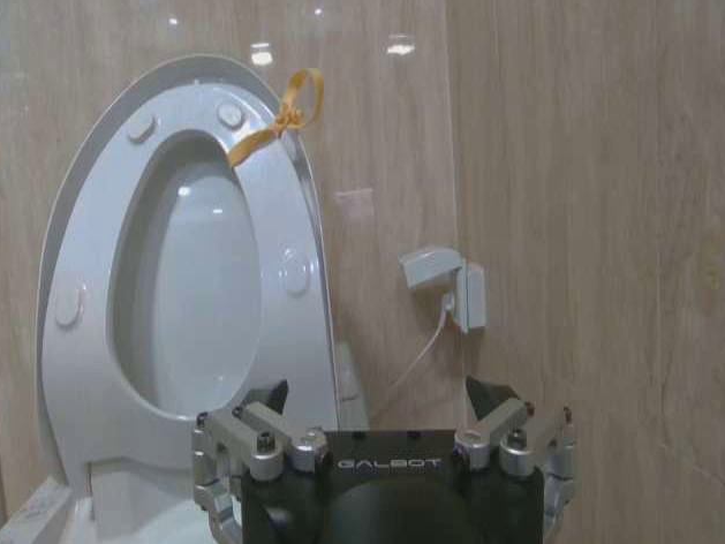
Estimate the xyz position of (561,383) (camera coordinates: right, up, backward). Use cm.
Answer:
(26.5, -11.1, -48.9)

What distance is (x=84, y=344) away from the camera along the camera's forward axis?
0.460 meters

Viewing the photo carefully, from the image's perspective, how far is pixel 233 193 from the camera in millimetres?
565

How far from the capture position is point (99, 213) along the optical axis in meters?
0.508

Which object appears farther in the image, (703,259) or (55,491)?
(55,491)

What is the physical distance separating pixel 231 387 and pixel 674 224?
1.726 feet

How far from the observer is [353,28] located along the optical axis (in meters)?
0.820

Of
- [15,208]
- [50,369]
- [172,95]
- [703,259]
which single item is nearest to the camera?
[703,259]

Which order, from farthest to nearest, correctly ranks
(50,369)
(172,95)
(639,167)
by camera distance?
1. (172,95)
2. (50,369)
3. (639,167)

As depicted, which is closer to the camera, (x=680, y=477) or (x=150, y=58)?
(x=680, y=477)

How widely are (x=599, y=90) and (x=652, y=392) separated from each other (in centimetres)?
23.2

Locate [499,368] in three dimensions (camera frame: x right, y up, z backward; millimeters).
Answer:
(253, -133, -683)

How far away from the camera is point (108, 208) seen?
0.510 m

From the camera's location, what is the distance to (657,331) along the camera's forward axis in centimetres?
33.1

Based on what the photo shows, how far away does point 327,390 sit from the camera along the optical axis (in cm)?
43.5

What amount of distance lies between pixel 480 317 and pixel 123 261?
1.972 ft

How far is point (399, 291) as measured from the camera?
0.803 metres

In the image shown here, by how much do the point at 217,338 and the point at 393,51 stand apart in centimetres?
58.6

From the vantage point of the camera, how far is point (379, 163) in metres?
0.810

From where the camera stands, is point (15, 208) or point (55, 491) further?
point (15, 208)

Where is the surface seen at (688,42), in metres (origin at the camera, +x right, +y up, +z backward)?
(0.255, 0.135, -0.290)

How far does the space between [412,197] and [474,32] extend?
267 millimetres

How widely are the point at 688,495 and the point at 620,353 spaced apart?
10.5 centimetres
